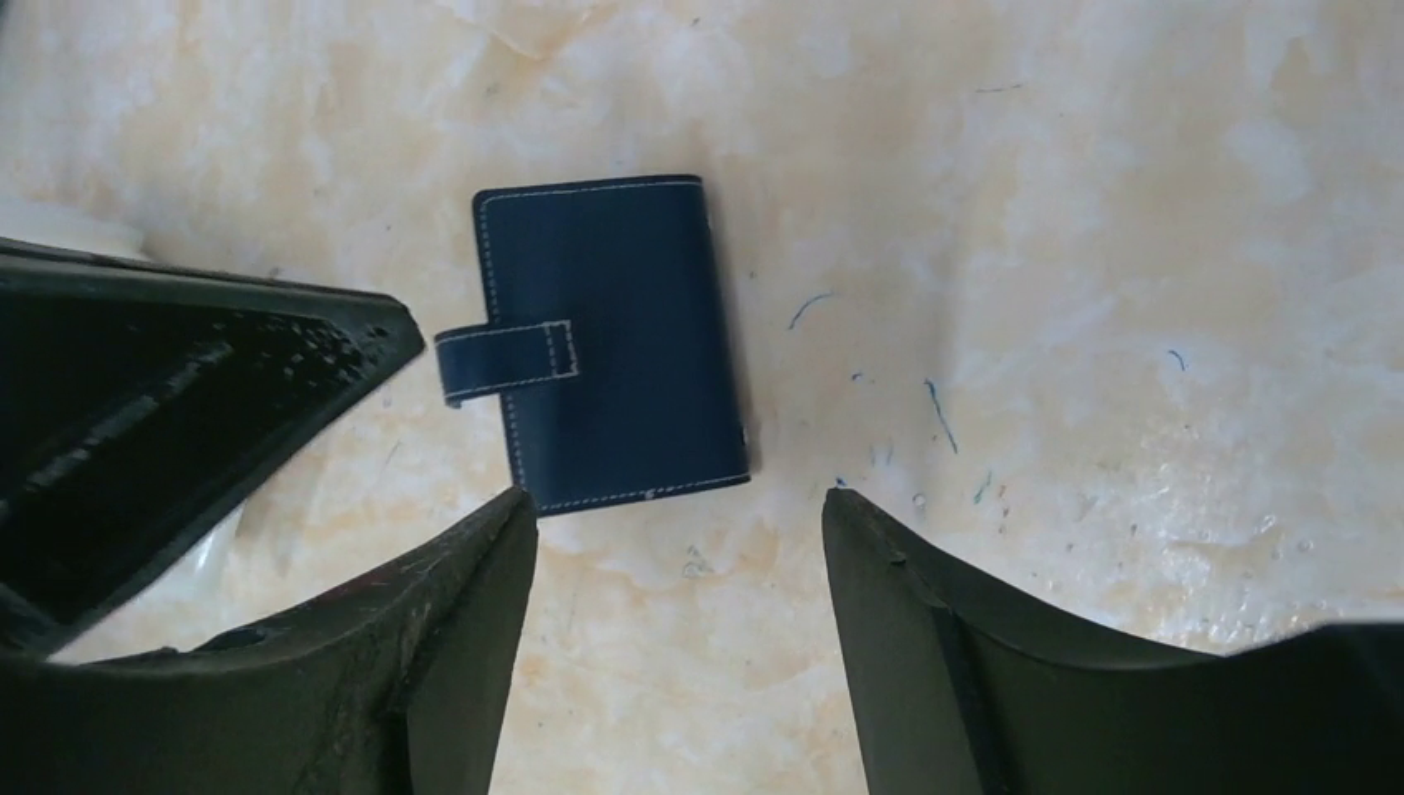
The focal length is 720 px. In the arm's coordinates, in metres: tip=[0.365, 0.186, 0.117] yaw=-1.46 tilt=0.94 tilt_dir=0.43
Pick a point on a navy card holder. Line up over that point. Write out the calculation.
Navy card holder: pixel (601, 355)
Going straight down, the gripper lands at: (805, 463)
Gap right in the image ≈ -0.059 m
Gap up in the image ≈ 0.036 m
Image right, in the arm's axes = (cos(yaw), sin(yaw)) = (cos(-1.46), sin(-1.46)) = (0.111, -0.994)
Image up, in the arm's axes = (-sin(yaw), cos(yaw)) = (0.994, 0.111)
Move = gap right * image right + gap up * image up = -0.059 * (0.111, -0.994) + 0.036 * (0.994, 0.111) = (0.029, 0.063) m
New position = tip + move = (0.365, 0.186) + (0.029, 0.063) = (0.394, 0.249) m
Distance to move = sqrt(0.029^2 + 0.063^2) = 0.069 m
Lined up before moving (within 0.02 m)? 0.069 >= 0.02, so no
